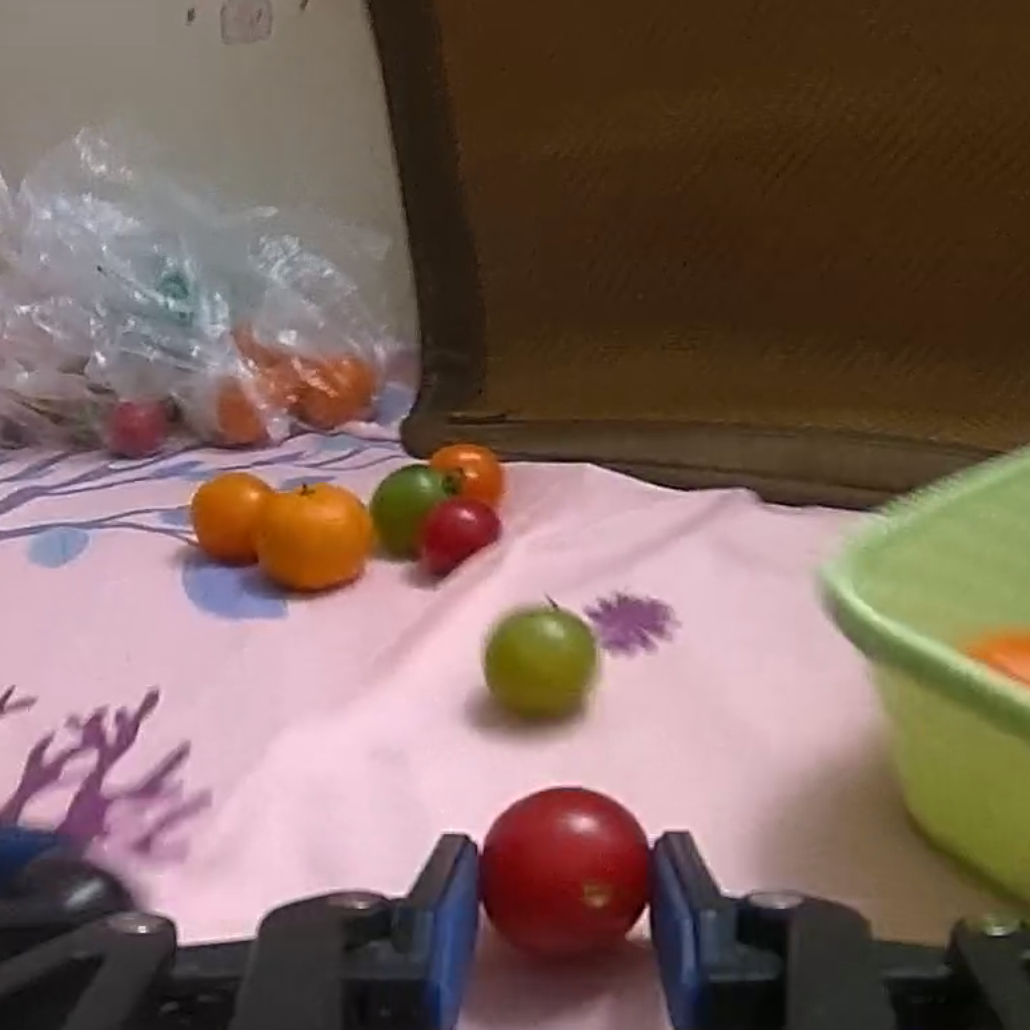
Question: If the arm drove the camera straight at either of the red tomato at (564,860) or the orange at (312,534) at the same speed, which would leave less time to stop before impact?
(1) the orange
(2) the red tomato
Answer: 2

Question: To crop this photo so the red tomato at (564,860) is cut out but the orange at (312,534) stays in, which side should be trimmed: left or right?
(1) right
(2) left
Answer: 1

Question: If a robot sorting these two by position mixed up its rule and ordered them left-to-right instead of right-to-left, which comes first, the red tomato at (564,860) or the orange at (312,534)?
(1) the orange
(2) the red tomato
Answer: 1

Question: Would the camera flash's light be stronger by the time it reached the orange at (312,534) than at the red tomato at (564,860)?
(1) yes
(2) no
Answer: 2

